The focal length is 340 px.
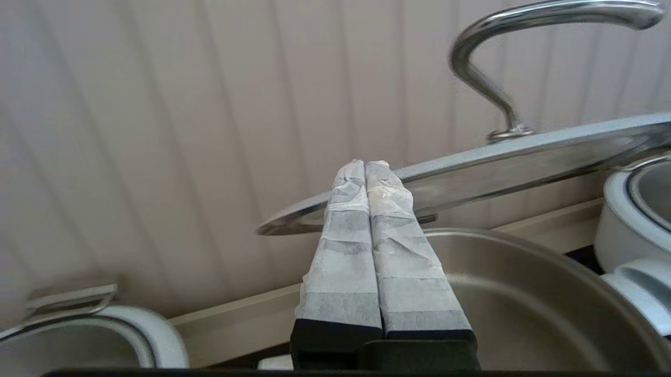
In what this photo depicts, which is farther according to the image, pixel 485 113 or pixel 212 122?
pixel 485 113

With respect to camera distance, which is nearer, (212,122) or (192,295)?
(212,122)

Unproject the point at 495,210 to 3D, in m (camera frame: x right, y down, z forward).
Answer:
(0.267, 0.031, 0.573)

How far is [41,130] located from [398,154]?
0.434 meters

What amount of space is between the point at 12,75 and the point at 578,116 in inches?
29.10

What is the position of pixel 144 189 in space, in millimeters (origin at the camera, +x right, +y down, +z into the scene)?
(-245, -4, 429)

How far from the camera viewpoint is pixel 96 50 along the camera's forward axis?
35.2 centimetres

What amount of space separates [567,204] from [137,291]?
728 millimetres

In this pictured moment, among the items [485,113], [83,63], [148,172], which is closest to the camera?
[83,63]

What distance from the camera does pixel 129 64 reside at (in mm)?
365

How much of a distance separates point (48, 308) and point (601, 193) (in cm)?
86.8

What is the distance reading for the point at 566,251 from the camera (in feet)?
1.764

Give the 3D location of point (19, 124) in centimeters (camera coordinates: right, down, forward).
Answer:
(-34.4, -7.3, 36.4)

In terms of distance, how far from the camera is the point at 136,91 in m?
0.378

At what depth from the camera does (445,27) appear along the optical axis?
427 millimetres

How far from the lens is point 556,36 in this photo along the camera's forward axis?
18.39 inches

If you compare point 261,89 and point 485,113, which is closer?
point 261,89

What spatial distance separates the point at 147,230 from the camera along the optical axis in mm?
454

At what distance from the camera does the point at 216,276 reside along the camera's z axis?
51.1 centimetres

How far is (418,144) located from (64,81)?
43.1cm

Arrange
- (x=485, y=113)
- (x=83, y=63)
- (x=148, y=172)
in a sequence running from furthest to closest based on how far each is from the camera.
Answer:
(x=485, y=113) > (x=148, y=172) > (x=83, y=63)

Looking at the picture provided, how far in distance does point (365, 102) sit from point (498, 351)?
1.148 ft

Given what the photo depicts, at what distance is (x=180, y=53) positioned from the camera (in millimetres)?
371
